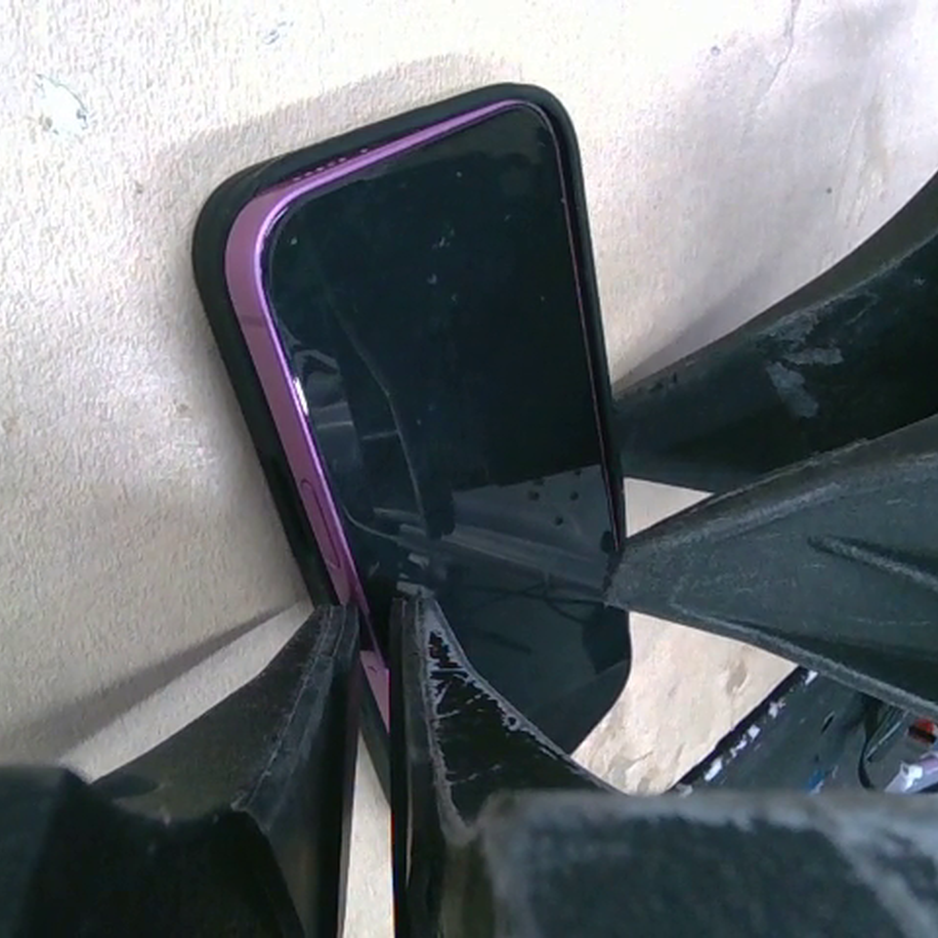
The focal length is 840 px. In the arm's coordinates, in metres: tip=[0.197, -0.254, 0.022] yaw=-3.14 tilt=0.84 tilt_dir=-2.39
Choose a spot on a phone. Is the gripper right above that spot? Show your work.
Phone: at (395, 262)
Going straight down, the gripper lands at: (324, 586)
Offset right in the image ≈ 0.004 m
Offset up in the image ≈ 0.061 m
Image right, in the arm's axes = (cos(yaw), sin(yaw)) = (cos(-3.14), sin(-3.14)) = (-1.000, -0.002)
Image up, in the arm's axes = (-sin(yaw), cos(yaw)) = (0.002, -1.000)
Move = offset right · image right + offset up · image up = 0.004 · (-1.000, -0.002) + 0.061 · (0.002, -1.000) = (-0.004, -0.061) m
New position = tip + move = (0.197, -0.254) + (-0.004, -0.061) = (0.193, -0.315) m
Length of the move = √((-0.004)² + (-0.061)²) = 0.061 m
Lined up (within 0.02 m)? 0.061 ≥ 0.02, so no
